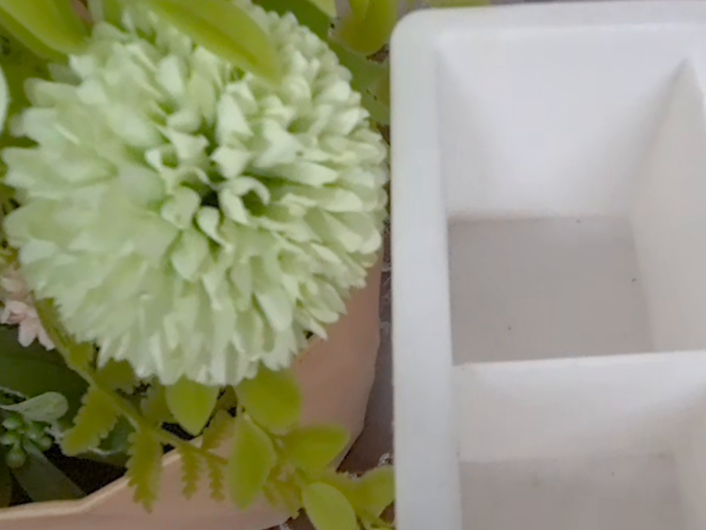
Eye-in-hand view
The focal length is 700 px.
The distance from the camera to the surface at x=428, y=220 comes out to 117 mm.
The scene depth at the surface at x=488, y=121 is 159 mm.
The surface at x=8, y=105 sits 116 mm from the camera.
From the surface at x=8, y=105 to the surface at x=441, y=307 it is 72 mm.
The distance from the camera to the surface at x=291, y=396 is 156 mm.
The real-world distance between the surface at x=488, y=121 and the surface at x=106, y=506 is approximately 134 mm.
